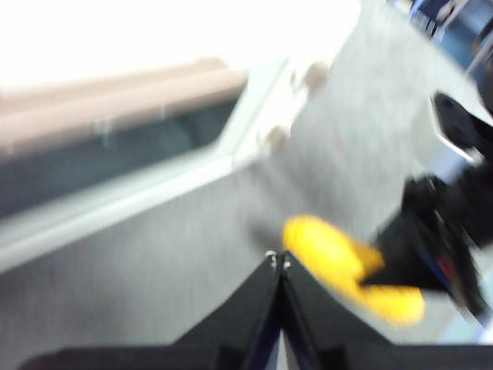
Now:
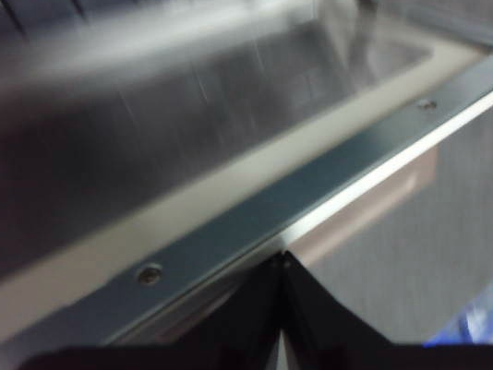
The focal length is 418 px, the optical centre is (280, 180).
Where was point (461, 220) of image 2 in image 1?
hidden
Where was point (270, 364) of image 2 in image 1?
on the gripper
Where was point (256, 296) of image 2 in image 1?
on the gripper
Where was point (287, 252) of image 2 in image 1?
on the gripper
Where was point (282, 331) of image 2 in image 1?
on the gripper
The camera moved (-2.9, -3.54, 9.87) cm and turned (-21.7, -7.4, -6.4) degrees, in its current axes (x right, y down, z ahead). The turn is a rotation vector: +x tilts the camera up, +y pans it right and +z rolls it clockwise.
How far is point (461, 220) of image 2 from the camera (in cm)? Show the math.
In image 1: hidden, so can't triangulate
Estimated depth ≈ 32.4 cm
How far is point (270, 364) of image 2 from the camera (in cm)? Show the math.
In image 1: it moves with the camera, so can't triangulate
Estimated depth ≈ 10.3 cm
